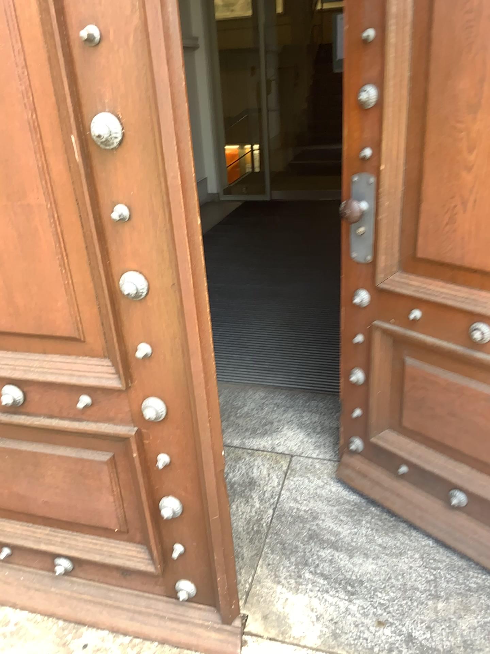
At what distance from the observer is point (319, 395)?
266cm

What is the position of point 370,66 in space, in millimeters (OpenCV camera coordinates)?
(341, -685, 1473)

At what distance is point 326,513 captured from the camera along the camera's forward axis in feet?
6.39

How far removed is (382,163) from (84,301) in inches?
35.9

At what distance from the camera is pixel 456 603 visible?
5.26 feet

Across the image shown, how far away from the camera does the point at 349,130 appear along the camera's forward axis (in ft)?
5.19

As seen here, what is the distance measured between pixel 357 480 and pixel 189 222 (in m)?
1.37

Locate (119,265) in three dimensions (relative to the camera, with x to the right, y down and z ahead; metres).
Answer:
(-0.26, -0.11, 1.12)

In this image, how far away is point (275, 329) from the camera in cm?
339

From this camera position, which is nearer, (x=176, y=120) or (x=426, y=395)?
(x=176, y=120)

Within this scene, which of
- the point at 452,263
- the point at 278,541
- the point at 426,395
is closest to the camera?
the point at 452,263

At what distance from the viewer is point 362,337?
1815 millimetres

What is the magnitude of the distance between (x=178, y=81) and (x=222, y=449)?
1.68 m

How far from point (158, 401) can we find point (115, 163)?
1.75 feet

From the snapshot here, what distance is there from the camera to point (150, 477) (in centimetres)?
137

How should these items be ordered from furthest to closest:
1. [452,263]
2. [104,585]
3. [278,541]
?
[278,541] → [104,585] → [452,263]

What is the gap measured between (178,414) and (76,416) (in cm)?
28

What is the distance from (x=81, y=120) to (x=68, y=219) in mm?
210

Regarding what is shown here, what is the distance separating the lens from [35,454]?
1.47 meters

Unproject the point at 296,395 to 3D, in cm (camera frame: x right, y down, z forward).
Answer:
(25, 37, 266)

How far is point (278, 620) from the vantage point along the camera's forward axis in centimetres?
159

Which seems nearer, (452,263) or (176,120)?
(176,120)

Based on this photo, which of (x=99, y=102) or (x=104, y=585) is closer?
(x=99, y=102)
